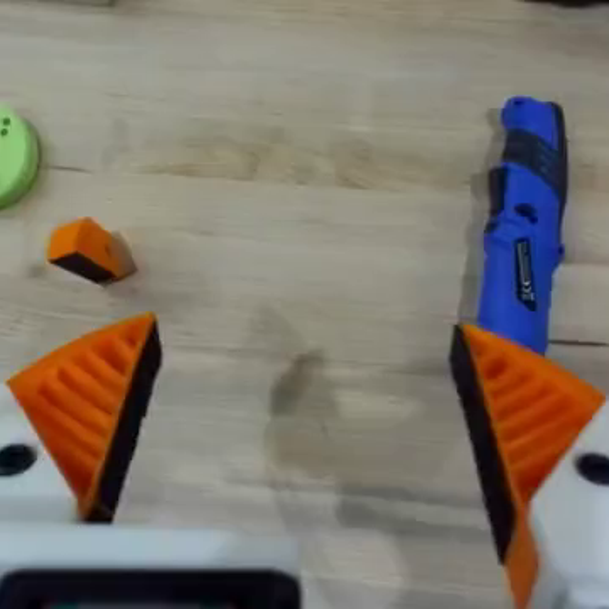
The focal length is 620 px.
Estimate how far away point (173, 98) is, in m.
0.498
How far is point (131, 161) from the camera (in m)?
0.492
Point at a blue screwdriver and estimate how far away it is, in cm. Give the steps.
Pixel: (526, 222)
Edges: (487, 220), (559, 228)
Apparent size = sqrt((559 - 487)^2 + (228 - 220)^2) = 72 px
Physical size: about 4.8 cm
Depth = focal length * physical size / apparent size = 620 * 4.8 / 72 = 41.3 cm
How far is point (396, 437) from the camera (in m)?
0.443
